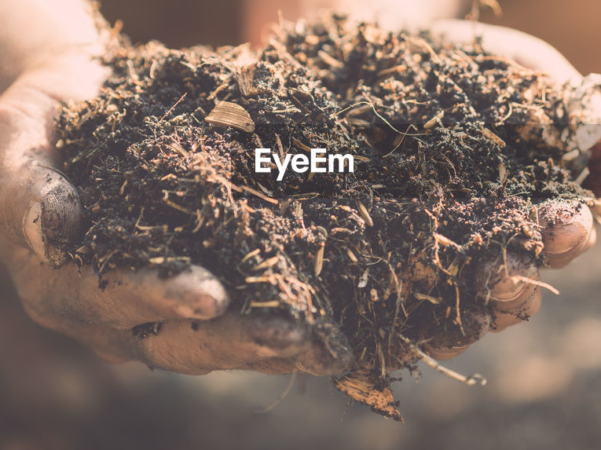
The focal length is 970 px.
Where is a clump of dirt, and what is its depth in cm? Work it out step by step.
Pixel: (337, 224)
Edges: (63, 159), (590, 200)
Size in the image = sqrt((590 - 63)**2 + (200 - 159)**2) = 529 px
True size ~ 17.0 cm
Depth = focal length * true size / size in the image = 970 * 17.0 / 529 = 31.2 cm
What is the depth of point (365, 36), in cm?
34.8
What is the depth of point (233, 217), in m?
0.294
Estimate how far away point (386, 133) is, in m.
0.329
